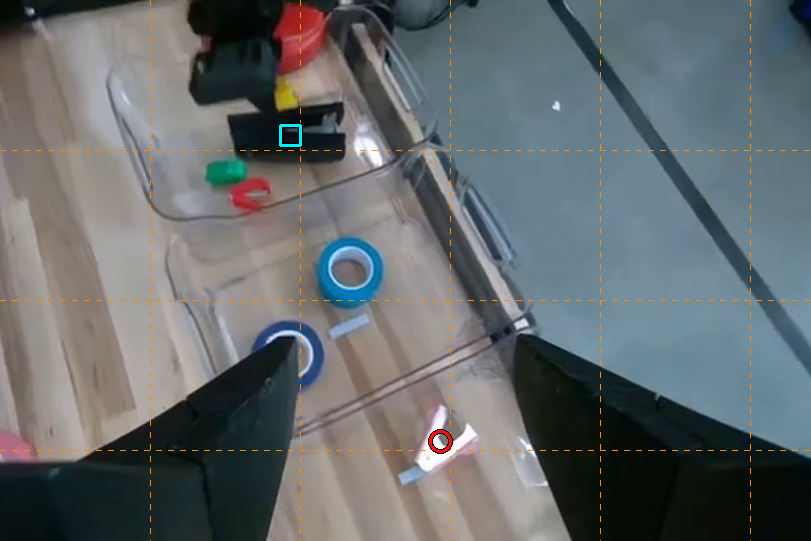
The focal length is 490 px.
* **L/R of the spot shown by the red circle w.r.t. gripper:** right
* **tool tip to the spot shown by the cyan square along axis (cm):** 41.3
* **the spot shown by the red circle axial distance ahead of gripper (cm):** 25.6
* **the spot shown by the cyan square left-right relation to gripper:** left
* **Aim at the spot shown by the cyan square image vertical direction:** up
